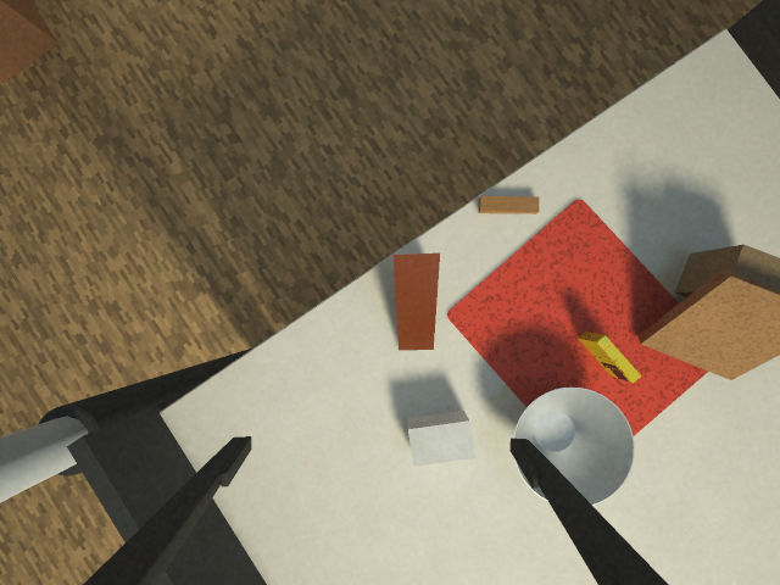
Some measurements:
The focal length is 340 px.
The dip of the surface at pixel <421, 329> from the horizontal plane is 47 degrees.
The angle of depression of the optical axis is 87 degrees.
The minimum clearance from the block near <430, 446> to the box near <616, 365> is 17 cm.
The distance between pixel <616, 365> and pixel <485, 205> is 24 cm.
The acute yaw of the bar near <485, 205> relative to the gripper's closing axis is 1 degree.
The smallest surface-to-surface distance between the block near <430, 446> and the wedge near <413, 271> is 8 cm.
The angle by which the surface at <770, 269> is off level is 0 degrees.
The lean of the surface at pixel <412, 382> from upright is 90 degrees.
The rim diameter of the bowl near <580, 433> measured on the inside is 13 cm.
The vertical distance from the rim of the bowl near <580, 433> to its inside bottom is 5 cm.
